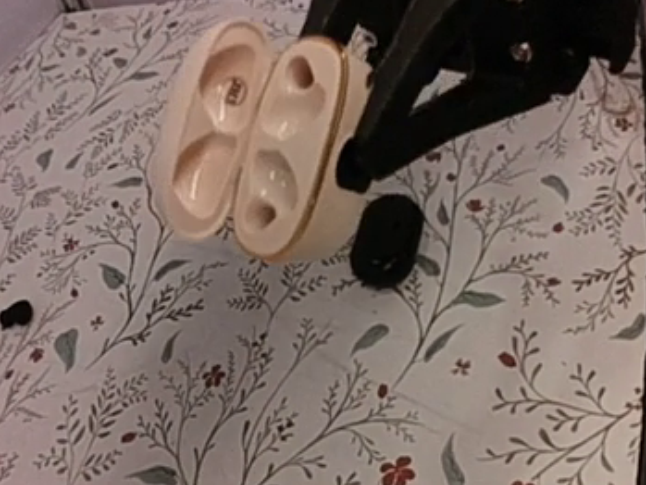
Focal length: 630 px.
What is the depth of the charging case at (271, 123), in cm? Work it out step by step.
Real size ≈ 4.8 cm
Endpoints: (241, 246), (292, 45)
Size in the image = sqrt((292 - 241)^2 + (246 - 45)^2) = 207 px
Depth = focal length * real size / size in the image = 630 * 4.8 / 207 = 14.6 cm
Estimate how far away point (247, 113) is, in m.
0.14
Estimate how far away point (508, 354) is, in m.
0.35
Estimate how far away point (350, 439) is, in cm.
32.5
